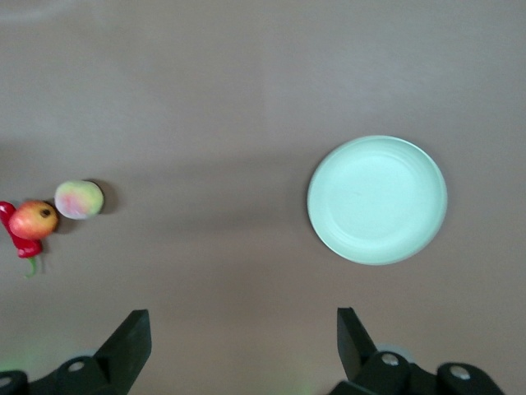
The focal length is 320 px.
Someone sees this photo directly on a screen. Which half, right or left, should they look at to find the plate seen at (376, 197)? right
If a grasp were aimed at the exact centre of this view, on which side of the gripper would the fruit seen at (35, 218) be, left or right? left
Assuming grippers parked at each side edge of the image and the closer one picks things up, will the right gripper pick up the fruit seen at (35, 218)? no
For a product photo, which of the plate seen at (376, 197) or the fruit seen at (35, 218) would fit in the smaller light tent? the fruit
